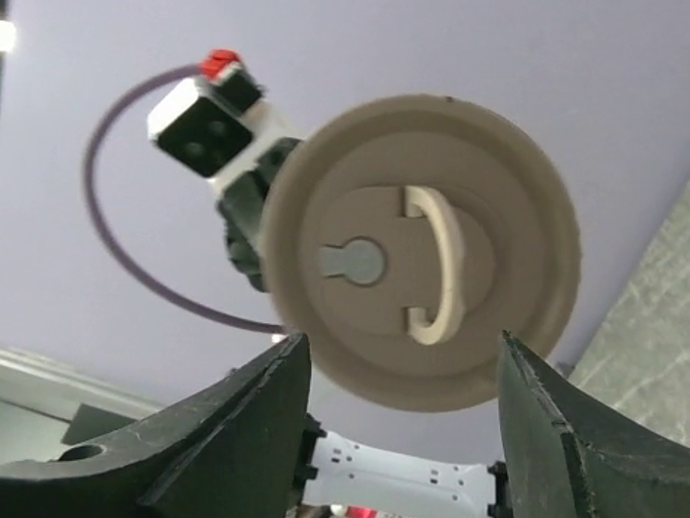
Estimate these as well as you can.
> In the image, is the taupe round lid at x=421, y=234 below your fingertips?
no
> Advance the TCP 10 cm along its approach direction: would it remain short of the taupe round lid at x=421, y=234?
no
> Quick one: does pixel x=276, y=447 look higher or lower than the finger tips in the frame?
lower
